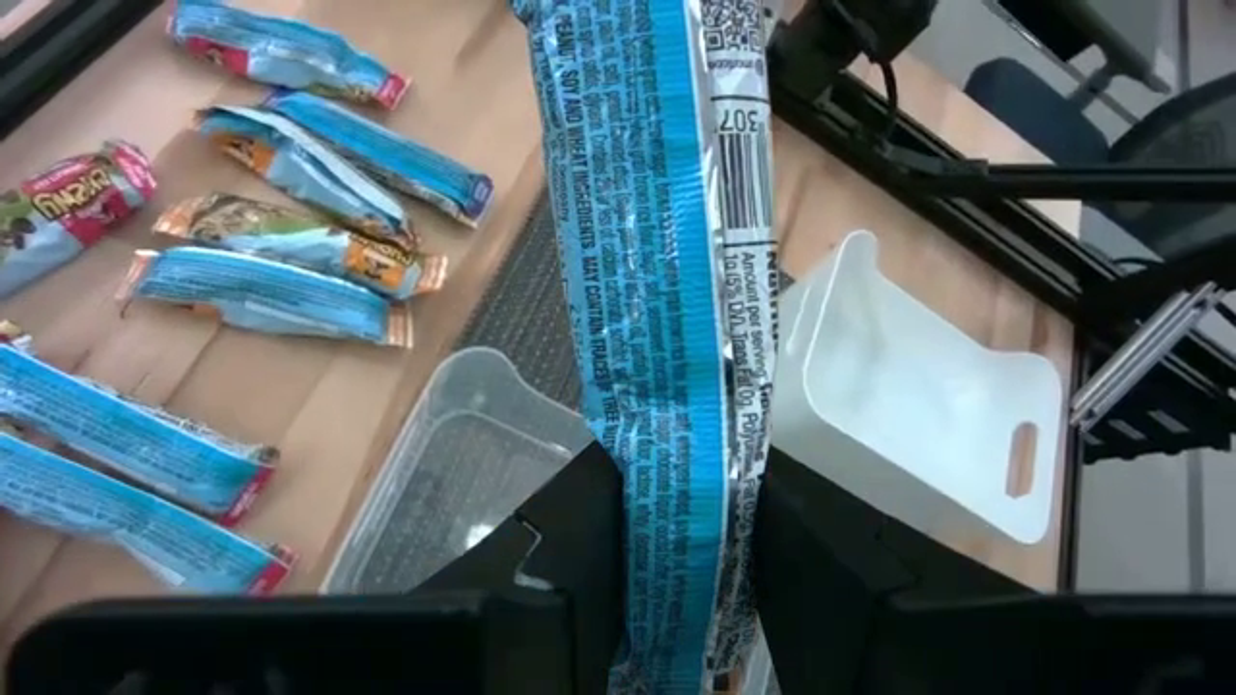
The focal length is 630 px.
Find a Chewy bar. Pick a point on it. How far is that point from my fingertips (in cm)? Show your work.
Where the fingertips would meet: at (681, 462), depth ≈ 11.0 cm
Chewy bar: at (213, 472), depth ≈ 27.9 cm
Forward = object depth - fingertip depth = 27.9 - 11.0 = 16.9 cm
Right of the fingertips ≈ -19.5 cm
Down from the fingertips ≈ 3.5 cm
Straight-line distance = √(forward² + right² + down²) = √(16.9² + (-19.5)² + 3.5²) = 26.0 cm
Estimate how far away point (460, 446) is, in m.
0.34
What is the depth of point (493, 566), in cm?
6.2
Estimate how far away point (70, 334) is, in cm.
28.8
